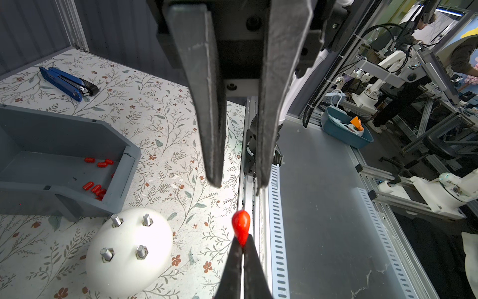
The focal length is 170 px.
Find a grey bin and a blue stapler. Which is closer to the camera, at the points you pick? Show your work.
Grey bin: pixel (65, 134), depth ≈ 35.2 cm
Blue stapler: pixel (68, 84), depth ≈ 49.3 cm
Depths: 35.2 < 49.3
Closer to the camera: grey bin
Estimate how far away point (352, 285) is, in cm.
40.7
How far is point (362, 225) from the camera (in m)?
0.53
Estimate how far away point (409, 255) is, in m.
0.52
